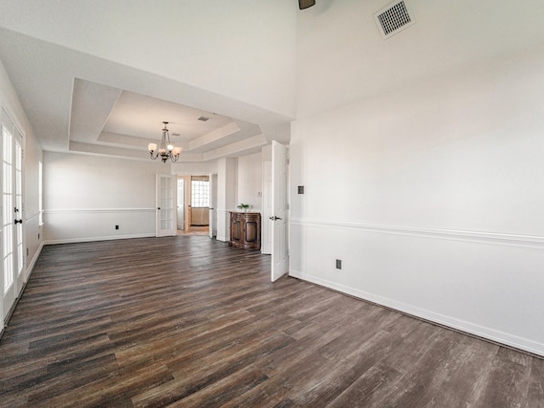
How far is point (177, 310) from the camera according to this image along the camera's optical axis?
3016 mm

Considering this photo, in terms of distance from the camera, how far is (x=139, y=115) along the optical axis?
5178mm

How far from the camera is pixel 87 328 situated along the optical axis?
103 inches

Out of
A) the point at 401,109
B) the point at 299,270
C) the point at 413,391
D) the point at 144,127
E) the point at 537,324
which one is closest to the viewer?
the point at 413,391

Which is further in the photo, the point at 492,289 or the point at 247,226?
the point at 247,226

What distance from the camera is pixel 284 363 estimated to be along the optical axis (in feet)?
6.70

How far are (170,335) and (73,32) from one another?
262cm

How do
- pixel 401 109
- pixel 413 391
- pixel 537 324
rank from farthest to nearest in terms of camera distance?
pixel 401 109 → pixel 537 324 → pixel 413 391

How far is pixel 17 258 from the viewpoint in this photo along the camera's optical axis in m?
3.39

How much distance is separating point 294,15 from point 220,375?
139 inches

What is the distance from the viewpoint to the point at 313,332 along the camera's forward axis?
8.23 ft

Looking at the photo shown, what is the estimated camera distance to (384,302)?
3130mm

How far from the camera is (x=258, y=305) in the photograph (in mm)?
3145

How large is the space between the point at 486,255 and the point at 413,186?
35.9 inches

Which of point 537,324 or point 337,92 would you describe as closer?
point 537,324

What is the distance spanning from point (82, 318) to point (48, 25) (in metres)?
2.66

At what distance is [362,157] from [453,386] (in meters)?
2.39

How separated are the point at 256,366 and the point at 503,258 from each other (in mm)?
2308

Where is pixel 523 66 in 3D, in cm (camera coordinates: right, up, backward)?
(213, 116, -223)

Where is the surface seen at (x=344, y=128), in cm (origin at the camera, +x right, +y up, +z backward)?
(97, 100, -354)

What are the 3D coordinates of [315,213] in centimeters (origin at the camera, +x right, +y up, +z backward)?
(64, -14, -393)

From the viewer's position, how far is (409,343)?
2335 mm

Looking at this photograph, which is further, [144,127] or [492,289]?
[144,127]
